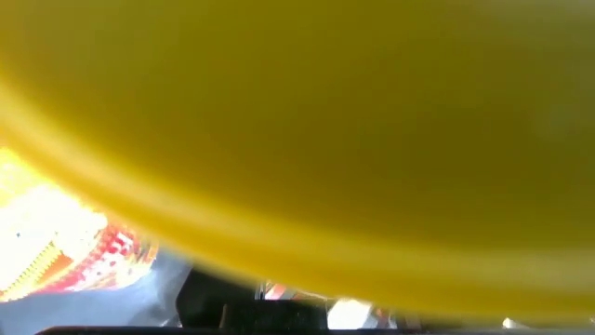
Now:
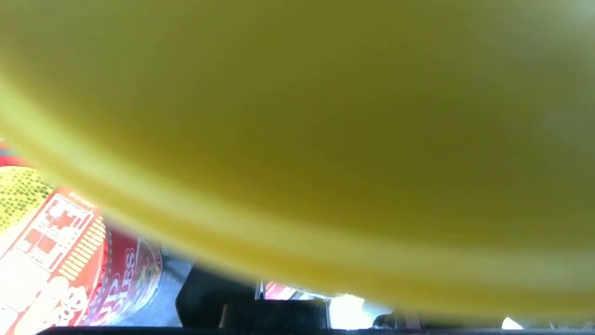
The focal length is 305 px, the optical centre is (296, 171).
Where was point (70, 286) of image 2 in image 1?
[94, 213]
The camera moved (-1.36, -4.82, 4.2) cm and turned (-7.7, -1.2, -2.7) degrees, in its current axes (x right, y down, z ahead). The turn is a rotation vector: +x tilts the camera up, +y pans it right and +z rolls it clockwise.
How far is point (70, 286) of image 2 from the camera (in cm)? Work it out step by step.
Match in image 1: (94, 213)
Lens distortion: small
Corrected for the turn = (94, 213) rotated by (7.7, 1.2, 2.7) degrees = (104, 162)
Shift in y = 162 − 286 = -124 px
Pixels from centre = 162 − 171 = -9 px
Depth = (focal length × move down − pixels from centre × move ahead) / shift = (305 × (-4.82) − (-9) × 4.2) / (-124) = (-1470.1 − (-37.8)) / (-124) = -1432.3 / (-124) = 11.6 cm
